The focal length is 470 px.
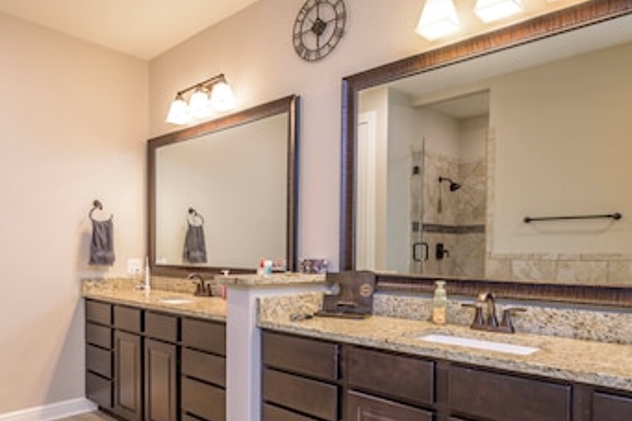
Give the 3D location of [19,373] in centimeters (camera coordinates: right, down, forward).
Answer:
(-203, 111, 288)

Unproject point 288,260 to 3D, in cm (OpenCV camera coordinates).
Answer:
(-18, 30, 273)

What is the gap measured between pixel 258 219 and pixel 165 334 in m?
0.90

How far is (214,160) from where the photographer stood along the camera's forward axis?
10.7 ft

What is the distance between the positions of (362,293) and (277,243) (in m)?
0.73

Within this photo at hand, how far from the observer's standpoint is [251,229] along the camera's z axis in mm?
2998

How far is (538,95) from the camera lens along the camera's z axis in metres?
2.09

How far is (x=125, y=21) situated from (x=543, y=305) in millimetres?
3010

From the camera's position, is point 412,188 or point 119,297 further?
point 119,297

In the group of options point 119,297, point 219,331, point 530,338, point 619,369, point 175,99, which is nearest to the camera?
point 619,369

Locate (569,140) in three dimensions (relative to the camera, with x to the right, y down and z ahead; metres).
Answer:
(0.94, -0.25, 1.99)

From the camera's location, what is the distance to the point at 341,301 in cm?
232

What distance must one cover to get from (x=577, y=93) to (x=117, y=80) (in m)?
3.07

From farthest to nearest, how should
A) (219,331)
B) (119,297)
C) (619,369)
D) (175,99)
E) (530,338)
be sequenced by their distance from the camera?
(175,99) → (119,297) → (219,331) → (530,338) → (619,369)

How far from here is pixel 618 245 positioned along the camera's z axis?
1.84m

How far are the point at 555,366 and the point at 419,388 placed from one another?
1.39 feet

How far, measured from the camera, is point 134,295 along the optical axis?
314 cm

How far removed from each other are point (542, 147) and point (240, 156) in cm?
175

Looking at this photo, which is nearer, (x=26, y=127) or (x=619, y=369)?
(x=619, y=369)

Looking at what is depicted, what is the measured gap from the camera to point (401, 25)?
2469mm

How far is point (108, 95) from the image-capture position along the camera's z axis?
11.7 ft

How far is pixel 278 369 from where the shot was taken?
78.9 inches

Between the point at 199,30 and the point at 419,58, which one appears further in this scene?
the point at 199,30
